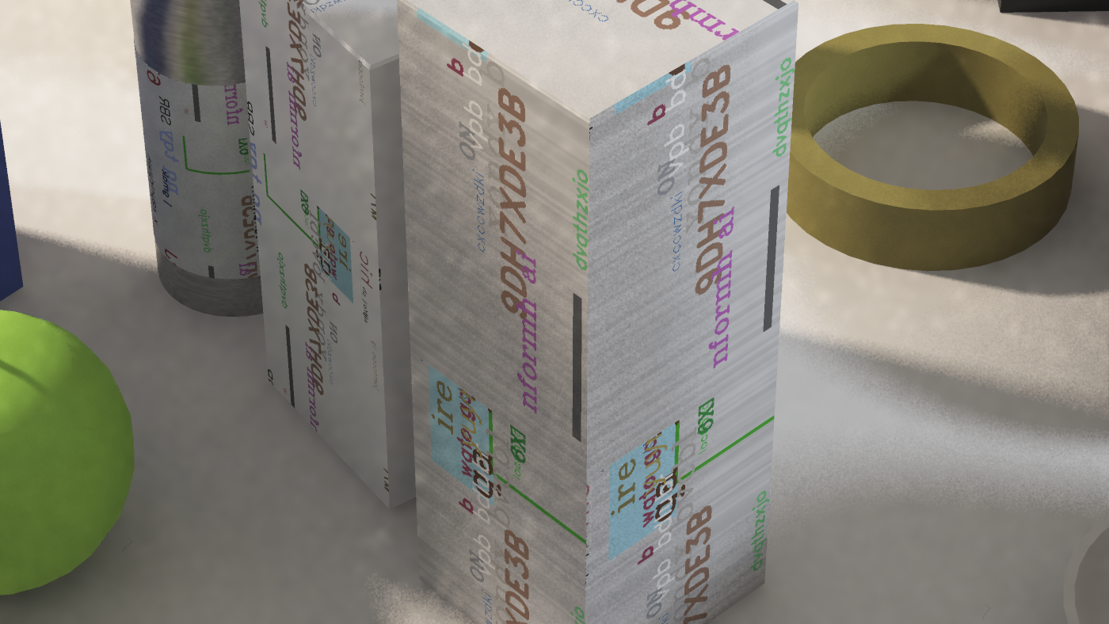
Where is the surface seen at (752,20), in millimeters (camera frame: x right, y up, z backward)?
(47, 69, -783)

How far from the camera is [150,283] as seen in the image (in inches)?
39.98

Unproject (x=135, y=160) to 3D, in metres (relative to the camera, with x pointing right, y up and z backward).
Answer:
(-0.134, 0.048, -1.061)

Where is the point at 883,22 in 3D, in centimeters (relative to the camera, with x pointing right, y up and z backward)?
(11.0, 9.7, -111.7)

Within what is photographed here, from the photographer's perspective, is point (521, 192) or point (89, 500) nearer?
point (521, 192)

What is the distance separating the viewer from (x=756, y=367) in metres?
0.858

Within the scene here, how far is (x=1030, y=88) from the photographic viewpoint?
3.453 ft

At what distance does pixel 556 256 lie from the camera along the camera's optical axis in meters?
0.790

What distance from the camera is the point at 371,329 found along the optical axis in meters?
0.901

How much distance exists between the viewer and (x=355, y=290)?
0.900 meters

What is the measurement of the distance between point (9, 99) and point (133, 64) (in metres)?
0.043

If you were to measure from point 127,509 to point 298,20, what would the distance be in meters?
0.162

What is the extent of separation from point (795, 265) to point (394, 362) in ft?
0.549

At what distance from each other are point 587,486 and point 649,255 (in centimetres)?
6.7

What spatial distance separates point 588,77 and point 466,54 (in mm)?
32

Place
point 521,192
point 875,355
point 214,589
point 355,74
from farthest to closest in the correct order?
point 875,355 → point 214,589 → point 355,74 → point 521,192

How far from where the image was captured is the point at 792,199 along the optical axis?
1033 mm

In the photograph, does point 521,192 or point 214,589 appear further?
point 214,589

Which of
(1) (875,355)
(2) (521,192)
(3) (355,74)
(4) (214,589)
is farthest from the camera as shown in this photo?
(1) (875,355)

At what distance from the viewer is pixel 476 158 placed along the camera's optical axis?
31.37 inches

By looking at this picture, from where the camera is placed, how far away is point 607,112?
75.7 centimetres

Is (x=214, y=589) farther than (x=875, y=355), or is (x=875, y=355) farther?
(x=875, y=355)

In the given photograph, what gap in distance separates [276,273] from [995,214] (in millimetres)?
223
